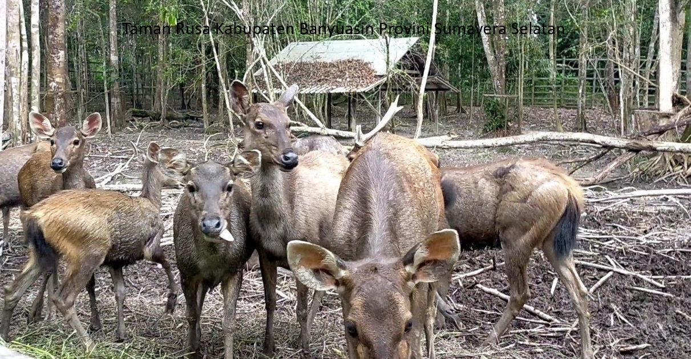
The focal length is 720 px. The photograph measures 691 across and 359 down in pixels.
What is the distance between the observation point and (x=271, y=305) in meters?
5.91

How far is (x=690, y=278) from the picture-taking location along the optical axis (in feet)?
23.4

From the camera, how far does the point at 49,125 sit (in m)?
7.40

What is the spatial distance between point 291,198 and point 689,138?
7.67m

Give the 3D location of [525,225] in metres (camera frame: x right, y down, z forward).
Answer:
(1.59, 0.41, 6.36)

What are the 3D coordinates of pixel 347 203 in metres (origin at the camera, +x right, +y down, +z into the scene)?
(0.01, 0.15, 4.59)

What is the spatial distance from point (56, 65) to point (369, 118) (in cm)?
1319

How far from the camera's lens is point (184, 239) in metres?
5.64

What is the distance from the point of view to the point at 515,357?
6059mm

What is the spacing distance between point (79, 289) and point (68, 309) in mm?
165

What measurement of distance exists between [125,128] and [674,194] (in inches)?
639

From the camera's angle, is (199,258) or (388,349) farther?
(199,258)

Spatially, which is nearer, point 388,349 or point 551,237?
point 388,349

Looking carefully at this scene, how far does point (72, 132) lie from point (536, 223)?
172 inches

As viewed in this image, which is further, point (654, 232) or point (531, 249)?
point (654, 232)

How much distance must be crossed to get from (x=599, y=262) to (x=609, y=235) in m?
0.65

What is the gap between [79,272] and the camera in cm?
559

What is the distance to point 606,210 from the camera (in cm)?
884

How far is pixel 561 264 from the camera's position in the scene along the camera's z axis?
248 inches

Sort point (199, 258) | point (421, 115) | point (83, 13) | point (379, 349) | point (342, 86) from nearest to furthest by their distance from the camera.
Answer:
point (379, 349) < point (199, 258) < point (421, 115) < point (342, 86) < point (83, 13)

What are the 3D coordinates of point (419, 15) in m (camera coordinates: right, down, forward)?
(2.32, -5.12, 22.48)

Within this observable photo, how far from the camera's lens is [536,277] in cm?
755

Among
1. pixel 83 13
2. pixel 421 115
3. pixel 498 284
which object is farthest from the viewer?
pixel 83 13
